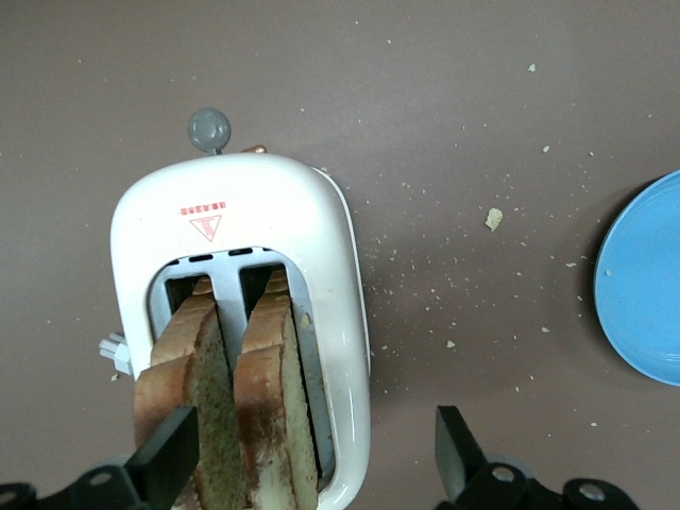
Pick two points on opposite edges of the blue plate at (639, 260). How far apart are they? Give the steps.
Real size ≈ 15.3 cm
Edge pixels: (636, 197), (636, 369)
Size in pixels = 369 − 197 = 172 px
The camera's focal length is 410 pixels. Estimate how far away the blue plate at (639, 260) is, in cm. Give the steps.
Distance from the camera = focal length × real size ÷ size in pixels = 410 × 15.3 ÷ 172 = 36.5 cm
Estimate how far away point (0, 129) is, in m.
0.368
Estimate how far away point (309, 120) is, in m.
0.361
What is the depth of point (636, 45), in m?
0.346
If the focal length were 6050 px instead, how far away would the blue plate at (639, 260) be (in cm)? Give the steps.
Distance from the camera = focal length × real size ÷ size in pixels = 6050 × 15.3 ÷ 172 = 538.2 cm
